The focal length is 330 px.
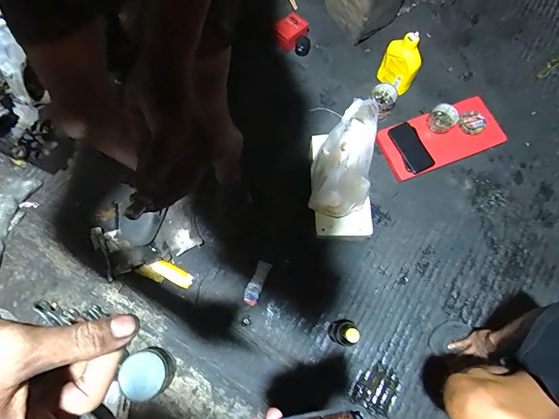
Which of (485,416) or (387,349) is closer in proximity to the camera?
(485,416)

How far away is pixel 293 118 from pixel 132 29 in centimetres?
71.8

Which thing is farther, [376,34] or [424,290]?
[376,34]

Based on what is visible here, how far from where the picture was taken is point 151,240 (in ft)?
3.186

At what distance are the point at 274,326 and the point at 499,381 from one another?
1.715ft

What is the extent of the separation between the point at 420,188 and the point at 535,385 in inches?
22.73

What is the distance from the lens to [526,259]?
3.130 feet

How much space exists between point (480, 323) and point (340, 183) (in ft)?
1.784

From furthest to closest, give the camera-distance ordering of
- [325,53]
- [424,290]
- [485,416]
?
[325,53] → [424,290] → [485,416]

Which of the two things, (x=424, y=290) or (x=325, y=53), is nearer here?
(x=424, y=290)

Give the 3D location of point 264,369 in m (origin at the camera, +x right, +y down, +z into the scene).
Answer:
(-0.038, 0.411, 0.859)

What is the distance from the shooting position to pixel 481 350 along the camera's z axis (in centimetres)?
79.2

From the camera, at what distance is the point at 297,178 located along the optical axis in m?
1.179

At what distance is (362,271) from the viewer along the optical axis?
37.13 inches

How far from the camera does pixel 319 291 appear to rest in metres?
0.934

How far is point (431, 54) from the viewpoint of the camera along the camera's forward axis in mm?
1130

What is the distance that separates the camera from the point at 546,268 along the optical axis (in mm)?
930

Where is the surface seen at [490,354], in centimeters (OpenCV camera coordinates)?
(48.9, 33.7, 77.4)

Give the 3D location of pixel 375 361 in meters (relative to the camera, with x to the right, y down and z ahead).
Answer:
(0.250, 0.397, 0.874)

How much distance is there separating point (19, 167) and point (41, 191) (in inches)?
5.18

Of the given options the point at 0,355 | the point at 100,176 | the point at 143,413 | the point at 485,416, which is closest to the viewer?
the point at 0,355

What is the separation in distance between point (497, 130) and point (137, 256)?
1121 mm

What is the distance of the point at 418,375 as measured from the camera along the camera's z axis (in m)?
0.871
